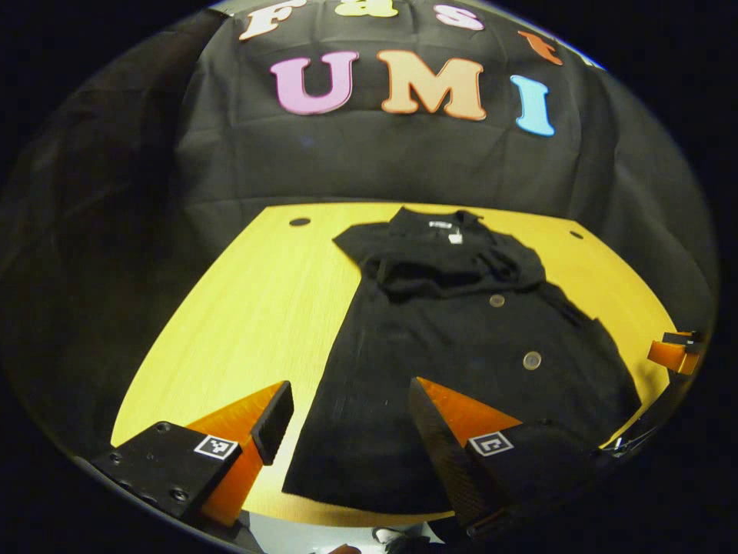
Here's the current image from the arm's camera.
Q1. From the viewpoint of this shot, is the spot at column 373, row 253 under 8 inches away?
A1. no

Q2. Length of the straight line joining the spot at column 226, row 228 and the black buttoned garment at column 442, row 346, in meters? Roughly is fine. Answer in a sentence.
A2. A straight line from the spot at column 226, row 228 to the black buttoned garment at column 442, row 346 would be 0.92 meters long.

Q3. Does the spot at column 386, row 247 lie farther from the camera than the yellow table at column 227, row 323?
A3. yes

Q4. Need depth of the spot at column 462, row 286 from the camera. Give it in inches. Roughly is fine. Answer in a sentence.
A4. The depth of the spot at column 462, row 286 is 12 inches.

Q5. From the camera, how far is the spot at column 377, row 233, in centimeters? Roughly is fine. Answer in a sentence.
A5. The estimated depth of the spot at column 377, row 233 from the camera is 47 centimeters.

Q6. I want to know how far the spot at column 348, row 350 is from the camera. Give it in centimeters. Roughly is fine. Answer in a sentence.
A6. The spot at column 348, row 350 has a depth from the camera of 24 centimeters.

